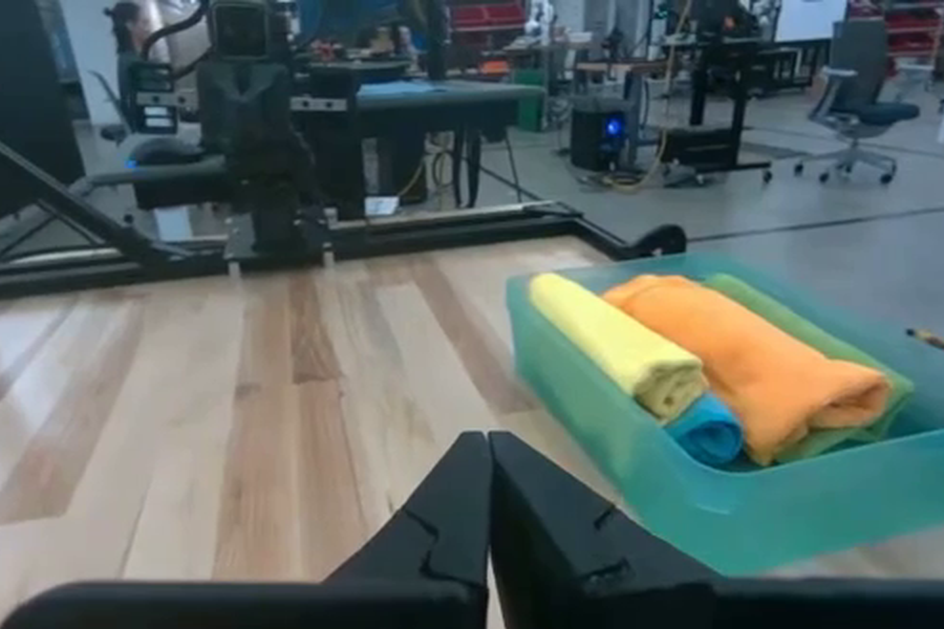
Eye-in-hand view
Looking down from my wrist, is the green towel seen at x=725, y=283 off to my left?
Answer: no
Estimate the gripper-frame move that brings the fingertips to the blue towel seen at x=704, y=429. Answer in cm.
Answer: 14.4 cm right; 10.8 cm down; 20.9 cm forward
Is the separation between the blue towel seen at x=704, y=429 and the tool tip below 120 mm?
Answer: no
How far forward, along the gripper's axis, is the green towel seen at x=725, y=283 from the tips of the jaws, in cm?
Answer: 35.4 cm
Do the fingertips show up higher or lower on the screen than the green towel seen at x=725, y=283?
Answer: lower
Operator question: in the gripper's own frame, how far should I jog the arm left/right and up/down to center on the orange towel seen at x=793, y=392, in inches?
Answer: 7.6 in right; 3.5 in down
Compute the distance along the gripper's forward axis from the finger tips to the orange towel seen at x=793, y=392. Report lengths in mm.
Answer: 214 mm
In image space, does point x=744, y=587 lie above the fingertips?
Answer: no
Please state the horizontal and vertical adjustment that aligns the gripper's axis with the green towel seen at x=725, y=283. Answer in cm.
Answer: 21.3 cm right; 6.3 cm down
